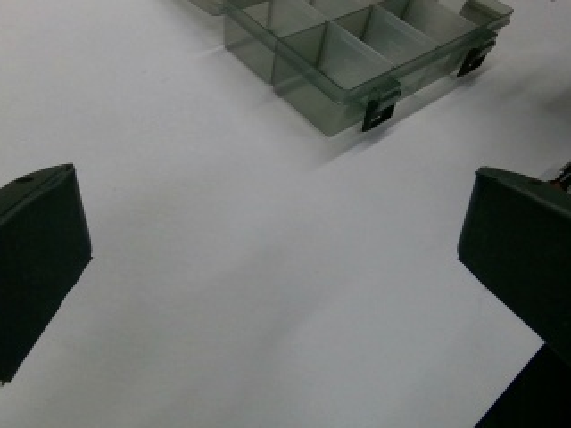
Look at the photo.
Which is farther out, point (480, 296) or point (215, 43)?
point (215, 43)

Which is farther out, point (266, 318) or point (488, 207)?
point (266, 318)

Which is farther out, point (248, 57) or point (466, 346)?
point (248, 57)

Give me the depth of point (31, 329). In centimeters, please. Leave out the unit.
6.6

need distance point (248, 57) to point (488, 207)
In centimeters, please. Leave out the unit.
24.7

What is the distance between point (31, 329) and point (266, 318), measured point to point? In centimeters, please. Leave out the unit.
13.3

